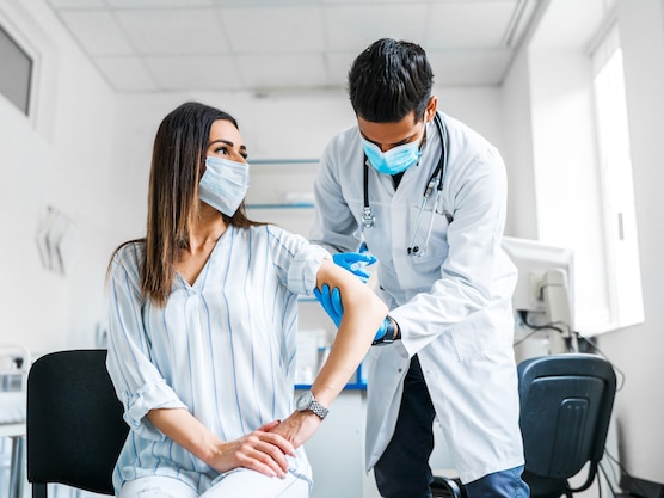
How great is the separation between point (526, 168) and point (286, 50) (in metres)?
1.57

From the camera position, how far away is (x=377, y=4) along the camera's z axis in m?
3.70

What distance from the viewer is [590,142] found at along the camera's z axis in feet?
12.6

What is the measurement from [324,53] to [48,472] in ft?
10.6

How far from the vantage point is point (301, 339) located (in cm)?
344

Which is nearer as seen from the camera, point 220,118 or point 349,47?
point 220,118

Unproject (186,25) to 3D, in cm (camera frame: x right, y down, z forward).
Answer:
(-80, -123, 385)

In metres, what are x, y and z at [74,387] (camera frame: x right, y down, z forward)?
(-0.57, 0.31, 1.55)

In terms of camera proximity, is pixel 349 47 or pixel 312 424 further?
pixel 349 47

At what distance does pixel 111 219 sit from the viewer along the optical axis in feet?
15.0

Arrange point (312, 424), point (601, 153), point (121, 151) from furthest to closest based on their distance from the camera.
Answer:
point (121, 151)
point (601, 153)
point (312, 424)

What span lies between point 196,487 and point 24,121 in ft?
9.27

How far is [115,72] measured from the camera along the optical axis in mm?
4409

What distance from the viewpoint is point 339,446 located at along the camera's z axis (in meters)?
2.30

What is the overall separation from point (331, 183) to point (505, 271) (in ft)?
1.47

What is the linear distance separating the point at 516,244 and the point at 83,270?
256cm

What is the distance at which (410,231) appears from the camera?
1534 mm

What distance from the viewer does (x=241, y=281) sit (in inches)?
49.5

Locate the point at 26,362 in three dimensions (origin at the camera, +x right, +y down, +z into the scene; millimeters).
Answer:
(-1108, 412, 2532)

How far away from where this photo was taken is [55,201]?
3.73 meters

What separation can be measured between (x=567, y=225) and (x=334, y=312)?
2.81m

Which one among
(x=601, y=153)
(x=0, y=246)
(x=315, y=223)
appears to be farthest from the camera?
(x=601, y=153)

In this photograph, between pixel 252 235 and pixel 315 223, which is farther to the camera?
pixel 315 223
